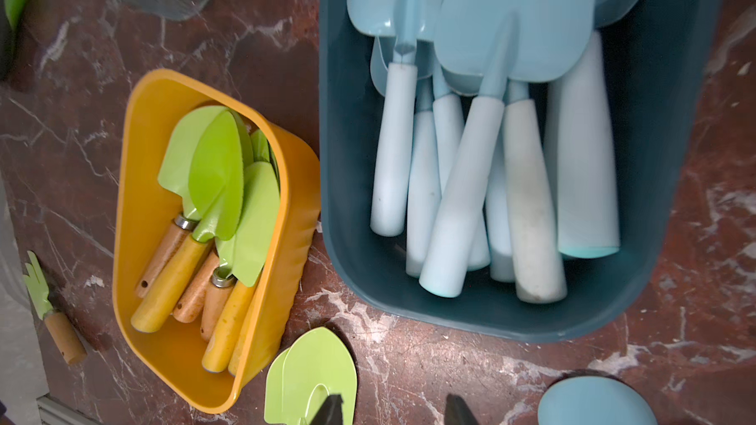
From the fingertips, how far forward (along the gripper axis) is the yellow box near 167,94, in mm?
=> 200 mm
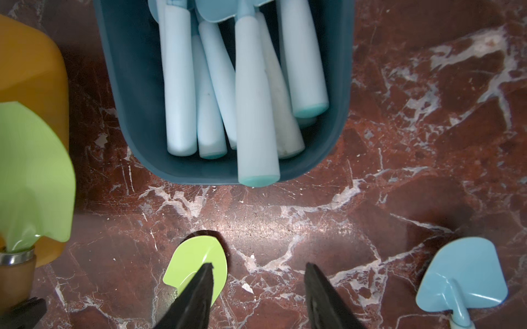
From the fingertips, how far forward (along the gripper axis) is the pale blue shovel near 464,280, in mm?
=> 52 mm
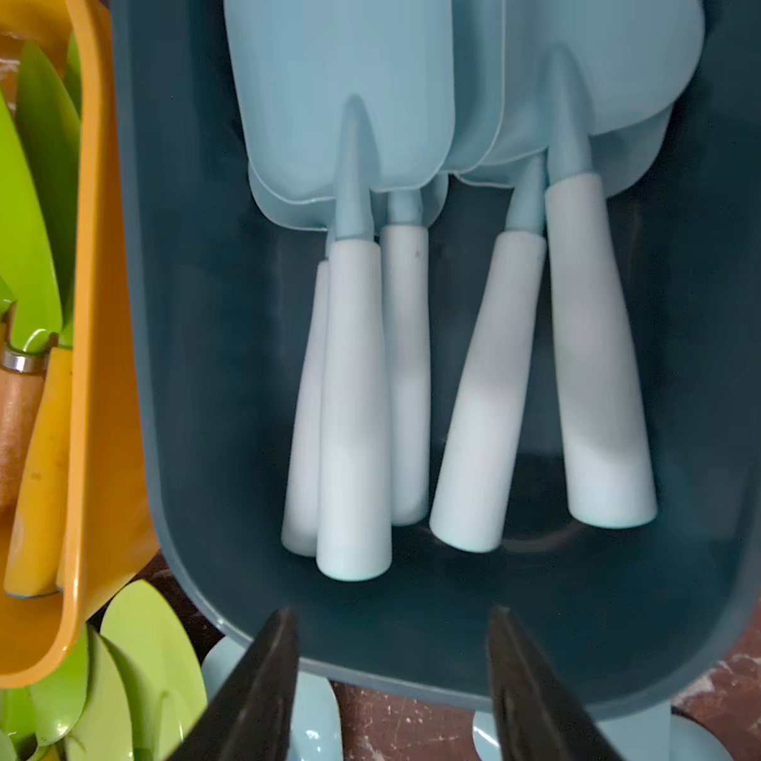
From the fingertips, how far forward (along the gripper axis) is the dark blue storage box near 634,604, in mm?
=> 24 mm
